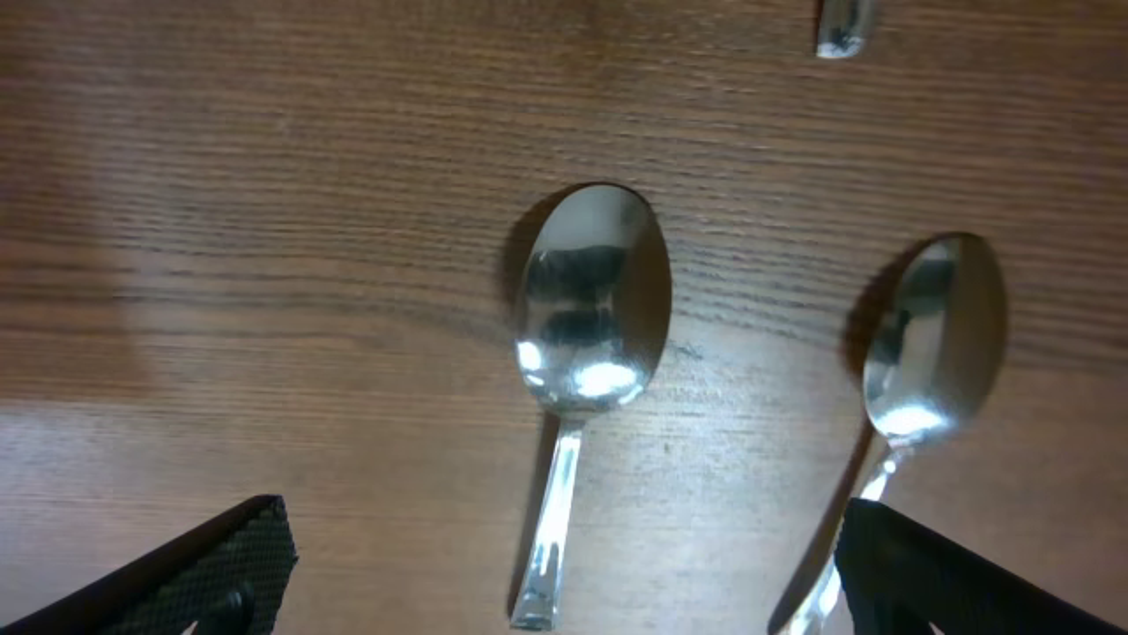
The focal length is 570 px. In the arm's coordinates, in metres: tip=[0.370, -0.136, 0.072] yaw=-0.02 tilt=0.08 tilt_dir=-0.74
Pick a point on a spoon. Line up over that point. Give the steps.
Spoon: at (593, 298)
Spot straight below the gripper: (544, 320)
Gap right in the image ≈ 0.013 m
Gap up in the image ≈ 0.005 m
Image right, in the arm's axes = (cos(yaw), sin(yaw)) = (cos(-0.02), sin(-0.02)) = (1.000, -0.020)
Image up, in the arm's axes = (-sin(yaw), cos(yaw)) = (0.020, 1.000)
Move = gap right × image right + gap up × image up = 0.013 × (1.000, -0.020) + 0.005 × (0.020, 1.000) = (0.013, 0.005) m
Goal = tip + move = (0.370, -0.136) + (0.013, 0.005) = (0.383, -0.131) m
Length of the move = √(0.013² + 0.005²) = 0.014 m
Lined up before moving (within 0.02 m)? 0.014 < 0.02, so yes
